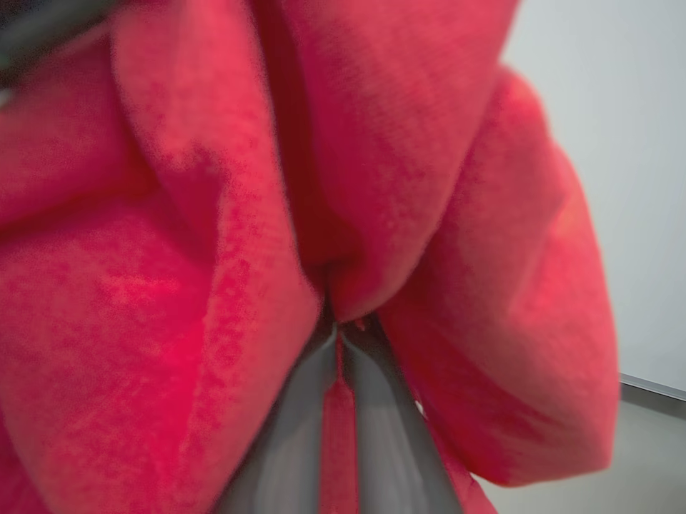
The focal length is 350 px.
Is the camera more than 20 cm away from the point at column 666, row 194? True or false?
True.
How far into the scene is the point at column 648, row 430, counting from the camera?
It's roughly 57.5 cm from the lens.
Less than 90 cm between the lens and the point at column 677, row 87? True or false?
True.
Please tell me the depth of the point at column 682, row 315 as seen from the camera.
49.5 cm from the camera.
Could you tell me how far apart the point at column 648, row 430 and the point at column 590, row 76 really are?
About 56.3 cm.
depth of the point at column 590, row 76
41.9 cm from the camera.
